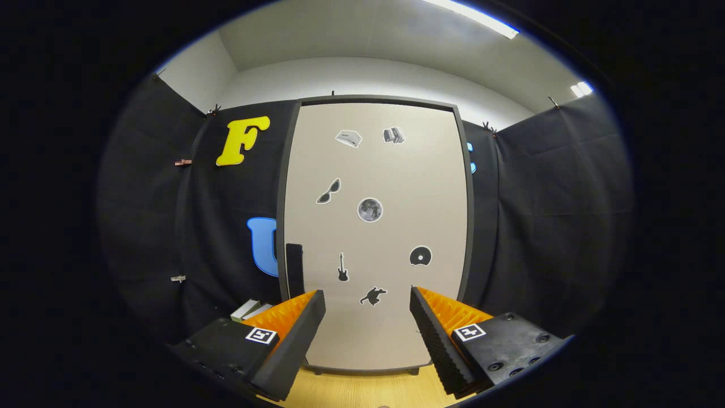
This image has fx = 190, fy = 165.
[request] How far would I have to move to get from point (512, 156) to the stickers @ (369, 209) in a straight line, in inches?
[reply] roughly 42.9 inches
[request] What's the distance from my viewpoint to the cabinet @ (378, 170), in inches?
[reply] About 13.0 inches from the camera.
[request] Tell me how far into the scene point (218, 250) sits, measured from the camera. Use inches.
[reply] I'd estimate 31.7 inches.
[request] Does the gap between the lens and point (450, 134) exceed 8 inches?
[reply] Yes
[request] Work out whether point (512, 156) or the stickers @ (369, 209) is the more distant one.
[reply] Looks like point (512, 156).
[request] How far does the camera sit from the dark vertical handle @ (294, 269), in inches?
[reply] I'd say 12.5 inches.
[request] Tell me the distance from the viewpoint to point (366, 158). Use inches.
[reply] 13.1 inches.
